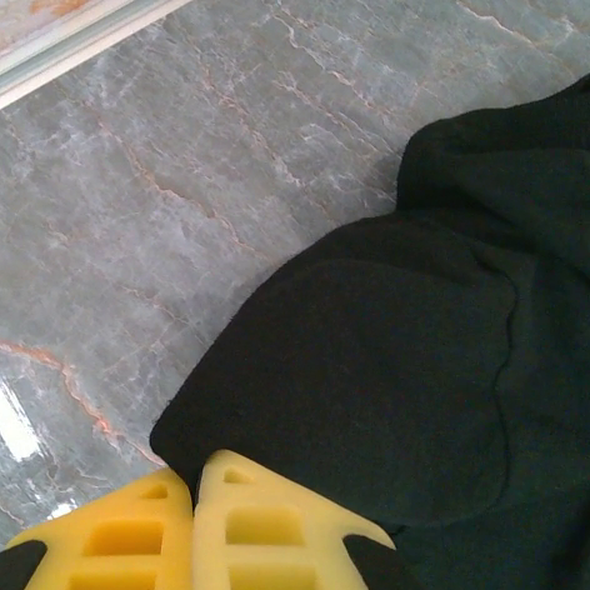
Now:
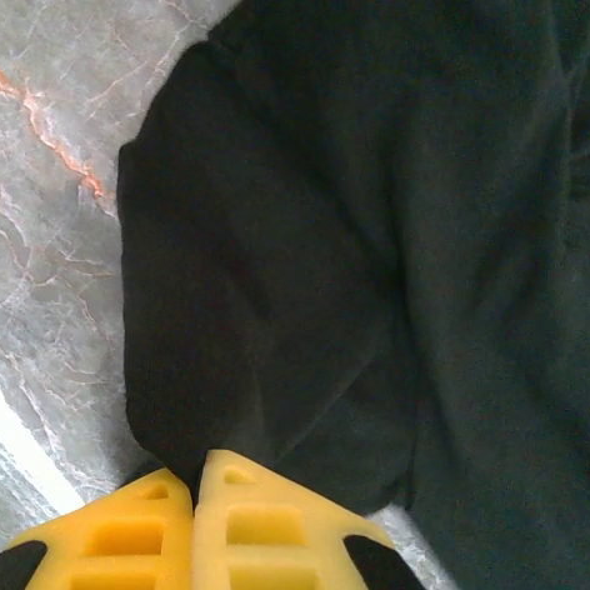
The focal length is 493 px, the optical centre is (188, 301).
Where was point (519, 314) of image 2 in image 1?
[459, 543]
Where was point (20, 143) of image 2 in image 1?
[58, 396]
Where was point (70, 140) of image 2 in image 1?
[90, 395]
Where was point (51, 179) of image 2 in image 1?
[76, 420]
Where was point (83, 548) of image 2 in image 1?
on the gripper
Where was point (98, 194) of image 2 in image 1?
[106, 431]
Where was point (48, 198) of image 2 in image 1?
[72, 433]
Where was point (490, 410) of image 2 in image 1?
out of view
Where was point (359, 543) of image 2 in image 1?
on the gripper
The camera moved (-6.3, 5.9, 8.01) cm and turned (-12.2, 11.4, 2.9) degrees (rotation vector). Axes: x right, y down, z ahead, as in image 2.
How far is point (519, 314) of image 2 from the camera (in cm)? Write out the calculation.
Same point in image 1: (459, 543)
Lens distortion: small
Corrected for the turn = (459, 543) rotated by (12.2, -11.4, -2.9) degrees = (336, 400)
Parallax in x = 336 - 519 = -183 px
Pixels from centre = 336 - 188 = 148 px
Depth = (focal length * move right - pixels from centre * move ahead) / parallax = (493 * (-6.3) - 148 * 8.01) / (-183) = (-3105.9 - 1185.48) / (-183) = -4291.38 / (-183) = 23.5 cm
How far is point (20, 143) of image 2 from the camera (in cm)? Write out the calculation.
Same point in image 1: (58, 396)
Lens distortion: small
Corrected for the turn = (58, 396) rotated by (12.2, -11.4, -2.9) degrees = (-48, 302)
Parallax in y = 302 - 143 = 159 px
Pixels from centre = 302 - 301 = 1 px
Depth = (focal length * move down - pixels from centre * move ahead) / parallax = (493 * 5.9 - 1 * 8.01) / 159 = (2908.7 - 8.01) / 159 = 2900.69 / 159 = 18.2 cm
